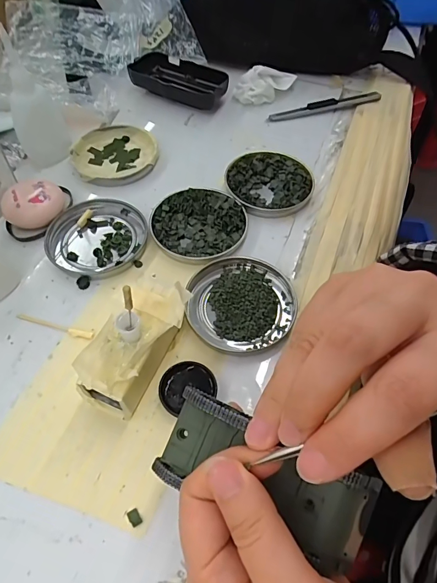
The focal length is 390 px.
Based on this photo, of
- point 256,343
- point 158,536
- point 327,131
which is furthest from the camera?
point 327,131

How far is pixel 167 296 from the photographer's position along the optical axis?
0.252 metres

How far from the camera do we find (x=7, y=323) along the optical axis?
0.911 ft

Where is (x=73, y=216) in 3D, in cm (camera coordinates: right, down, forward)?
(-12.5, -6.4, 33.6)

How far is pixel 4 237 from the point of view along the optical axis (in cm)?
31.8

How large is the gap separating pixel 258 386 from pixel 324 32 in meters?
0.432

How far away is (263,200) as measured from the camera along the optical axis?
1.143ft

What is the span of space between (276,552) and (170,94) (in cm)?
42.3

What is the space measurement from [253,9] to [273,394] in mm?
477

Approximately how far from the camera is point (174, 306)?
0.247 m

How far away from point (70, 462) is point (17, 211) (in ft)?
0.654

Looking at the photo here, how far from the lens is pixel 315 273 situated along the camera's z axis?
0.304m

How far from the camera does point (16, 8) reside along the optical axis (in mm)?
448

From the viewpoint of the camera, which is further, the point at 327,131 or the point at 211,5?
the point at 211,5

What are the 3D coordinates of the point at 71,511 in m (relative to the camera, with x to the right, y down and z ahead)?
(-0.080, 0.120, 0.214)

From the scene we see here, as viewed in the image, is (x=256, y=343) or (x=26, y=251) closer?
(x=256, y=343)

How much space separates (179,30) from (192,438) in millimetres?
479

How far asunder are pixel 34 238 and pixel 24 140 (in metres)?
0.102

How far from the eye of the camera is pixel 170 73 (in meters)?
0.454

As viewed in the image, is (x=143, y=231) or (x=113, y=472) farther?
(x=143, y=231)

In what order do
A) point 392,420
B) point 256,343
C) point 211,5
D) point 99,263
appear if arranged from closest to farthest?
point 392,420 < point 256,343 < point 99,263 < point 211,5

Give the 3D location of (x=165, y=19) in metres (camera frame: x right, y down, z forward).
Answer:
(-0.064, -0.331, 0.475)

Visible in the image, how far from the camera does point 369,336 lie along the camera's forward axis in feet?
0.430
